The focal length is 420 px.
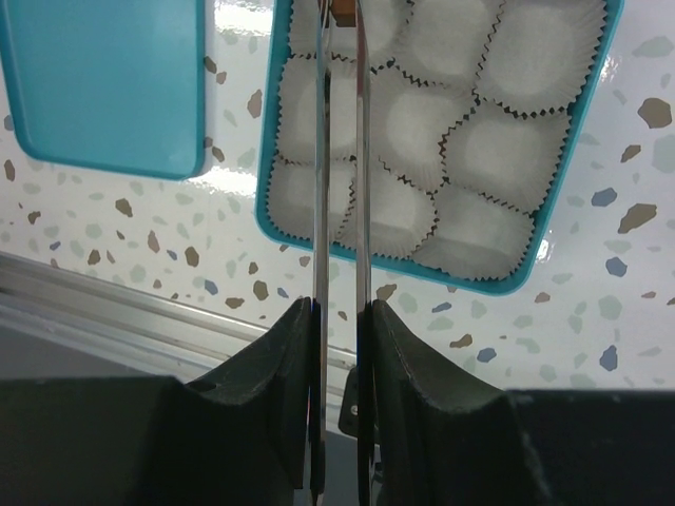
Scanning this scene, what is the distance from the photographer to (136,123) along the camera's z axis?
34.3 cm

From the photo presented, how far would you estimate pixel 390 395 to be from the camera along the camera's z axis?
3.47 inches

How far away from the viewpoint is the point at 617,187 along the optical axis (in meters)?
0.28

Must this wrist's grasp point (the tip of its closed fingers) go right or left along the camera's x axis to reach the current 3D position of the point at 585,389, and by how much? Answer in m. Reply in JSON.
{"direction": "right", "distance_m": 0.021}

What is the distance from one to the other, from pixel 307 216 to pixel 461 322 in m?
0.15

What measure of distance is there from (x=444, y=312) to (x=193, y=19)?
294 millimetres

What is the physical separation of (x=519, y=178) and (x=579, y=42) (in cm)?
8.7

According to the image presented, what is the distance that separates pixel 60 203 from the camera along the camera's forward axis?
1.285ft

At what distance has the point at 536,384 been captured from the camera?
3.4cm

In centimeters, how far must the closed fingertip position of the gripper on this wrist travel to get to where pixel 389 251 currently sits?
15.9

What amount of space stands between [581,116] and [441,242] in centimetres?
12.1

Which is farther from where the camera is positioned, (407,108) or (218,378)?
(407,108)

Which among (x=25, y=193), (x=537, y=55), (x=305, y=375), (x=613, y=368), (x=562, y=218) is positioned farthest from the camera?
(x=25, y=193)

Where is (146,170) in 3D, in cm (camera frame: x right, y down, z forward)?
(-17.2, -7.7, 35.5)

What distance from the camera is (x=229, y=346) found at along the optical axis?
1.289 ft

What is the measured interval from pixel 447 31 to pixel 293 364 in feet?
0.85

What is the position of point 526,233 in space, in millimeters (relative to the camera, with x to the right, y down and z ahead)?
(122, -18, 279)

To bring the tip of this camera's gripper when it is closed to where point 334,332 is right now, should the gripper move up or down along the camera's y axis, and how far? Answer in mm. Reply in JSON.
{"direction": "down", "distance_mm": 46}

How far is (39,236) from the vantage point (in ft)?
1.35

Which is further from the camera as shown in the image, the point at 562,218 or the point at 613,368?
the point at 613,368

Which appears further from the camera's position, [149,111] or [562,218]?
[149,111]

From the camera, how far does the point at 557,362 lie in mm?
322

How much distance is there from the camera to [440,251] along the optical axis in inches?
12.03

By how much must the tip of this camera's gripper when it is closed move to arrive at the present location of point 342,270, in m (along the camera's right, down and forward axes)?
(-0.002, -0.009, 0.193)

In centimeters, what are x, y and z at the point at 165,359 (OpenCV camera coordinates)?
(-18.2, 10.1, 41.6)

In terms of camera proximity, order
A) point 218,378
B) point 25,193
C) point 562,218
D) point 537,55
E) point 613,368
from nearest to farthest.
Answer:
1. point 218,378
2. point 537,55
3. point 562,218
4. point 613,368
5. point 25,193

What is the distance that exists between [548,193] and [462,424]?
9.86 inches
